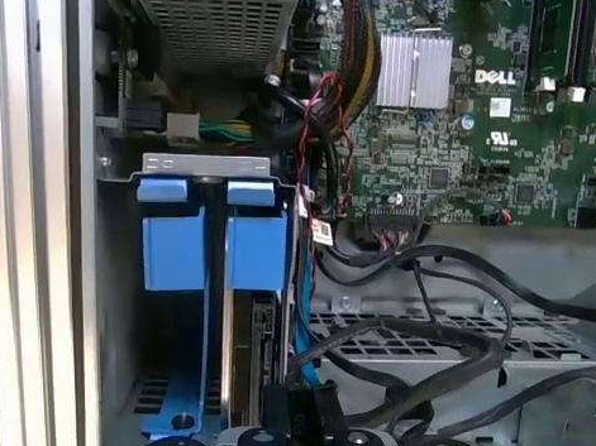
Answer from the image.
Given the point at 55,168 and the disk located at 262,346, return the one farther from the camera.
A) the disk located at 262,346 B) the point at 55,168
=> B)
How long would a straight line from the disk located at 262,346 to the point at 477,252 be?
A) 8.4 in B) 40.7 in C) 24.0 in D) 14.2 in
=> A)
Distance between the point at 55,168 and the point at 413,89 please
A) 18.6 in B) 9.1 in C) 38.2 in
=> B)
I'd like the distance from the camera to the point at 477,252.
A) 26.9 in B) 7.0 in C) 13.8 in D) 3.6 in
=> C)
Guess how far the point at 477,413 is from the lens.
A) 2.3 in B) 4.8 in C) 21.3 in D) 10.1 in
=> D)
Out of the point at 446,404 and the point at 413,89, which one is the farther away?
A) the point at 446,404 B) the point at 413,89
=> B)
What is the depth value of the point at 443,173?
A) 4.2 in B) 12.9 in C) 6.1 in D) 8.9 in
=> B)
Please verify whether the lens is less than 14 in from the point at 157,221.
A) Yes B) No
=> A)
